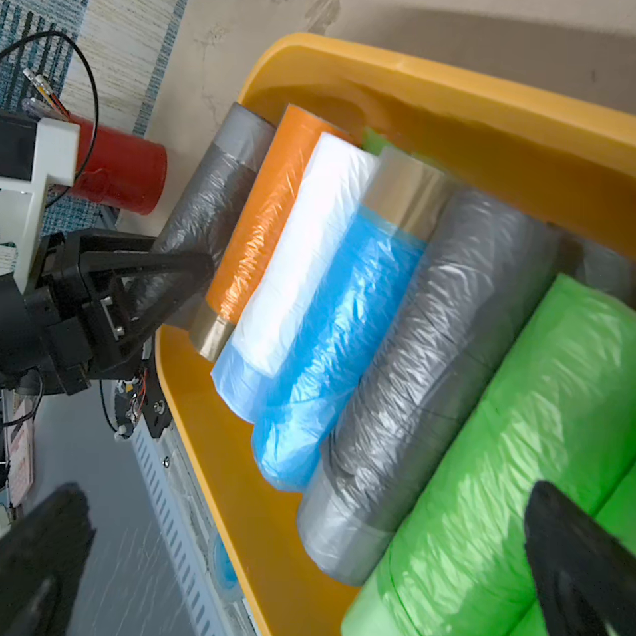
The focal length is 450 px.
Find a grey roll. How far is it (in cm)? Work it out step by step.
Location: (491, 260)
Edge pixels: (329, 575), (516, 210)
Span in the image = sqrt((516 - 329)^2 + (575 - 210)^2) = 410 px
Actual span ≈ 14.7 cm
Distance = focal length * actual span / span in the image = 450 * 14.7 / 410 = 16.1 cm
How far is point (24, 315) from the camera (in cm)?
25.6
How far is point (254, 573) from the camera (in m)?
0.227
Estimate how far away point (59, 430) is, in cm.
70.8
